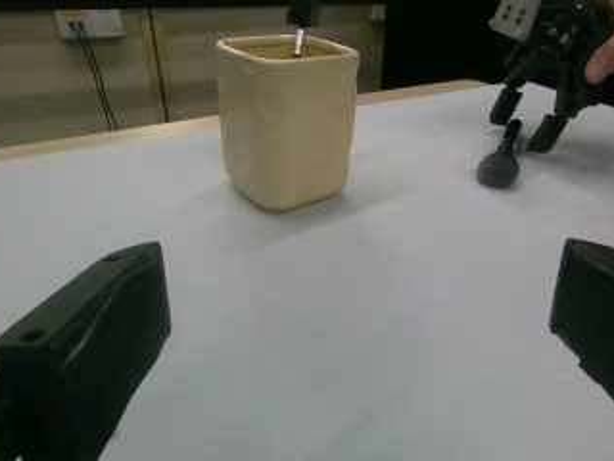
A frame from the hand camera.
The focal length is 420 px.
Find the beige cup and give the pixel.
(288, 120)

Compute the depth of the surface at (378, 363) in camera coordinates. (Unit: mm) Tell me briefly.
The scene depth at the surface at (378, 363) is 201 mm.

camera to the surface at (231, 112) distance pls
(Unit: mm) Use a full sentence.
The surface at (231, 112) has a depth from the camera of 291 mm.

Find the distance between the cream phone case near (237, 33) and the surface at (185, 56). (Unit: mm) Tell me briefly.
I can't see the cream phone case here.

